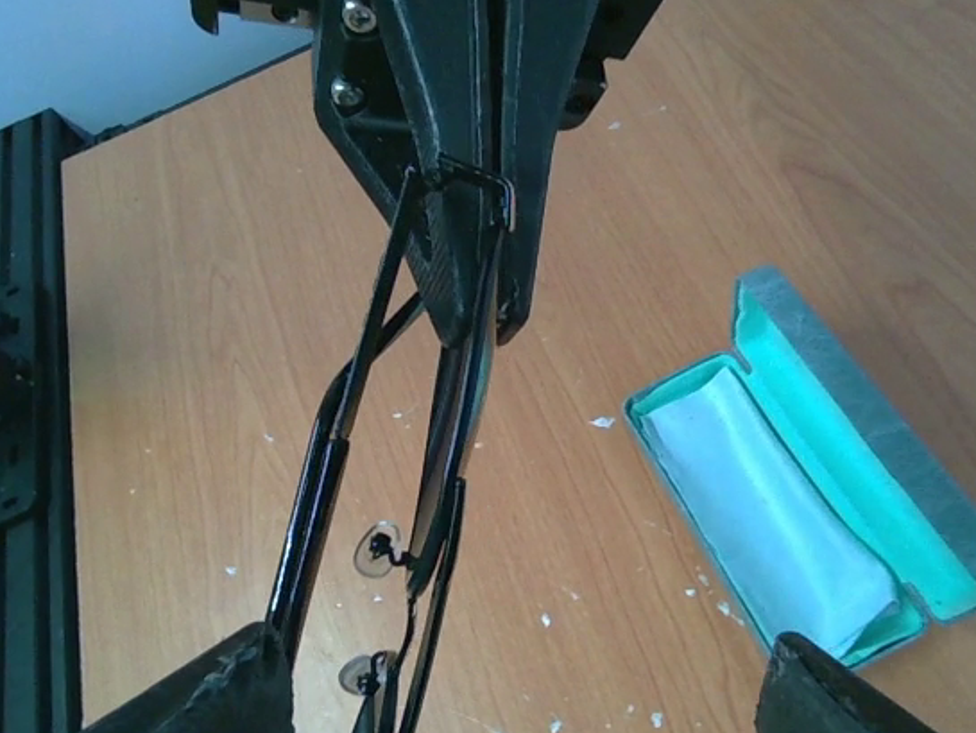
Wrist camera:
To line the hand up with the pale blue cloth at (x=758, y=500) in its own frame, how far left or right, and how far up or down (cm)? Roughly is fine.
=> 11 right, 12 down
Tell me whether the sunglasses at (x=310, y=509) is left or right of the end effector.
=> left
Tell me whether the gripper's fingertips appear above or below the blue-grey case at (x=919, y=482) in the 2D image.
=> below
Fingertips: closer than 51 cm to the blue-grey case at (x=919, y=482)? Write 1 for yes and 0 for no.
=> 1
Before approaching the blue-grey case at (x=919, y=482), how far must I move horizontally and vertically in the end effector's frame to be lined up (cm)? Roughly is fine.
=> 15 right, 7 down
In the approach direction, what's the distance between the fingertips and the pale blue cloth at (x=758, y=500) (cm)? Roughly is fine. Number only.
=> 21
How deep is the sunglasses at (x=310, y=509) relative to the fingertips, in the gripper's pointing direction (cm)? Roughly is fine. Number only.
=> 2
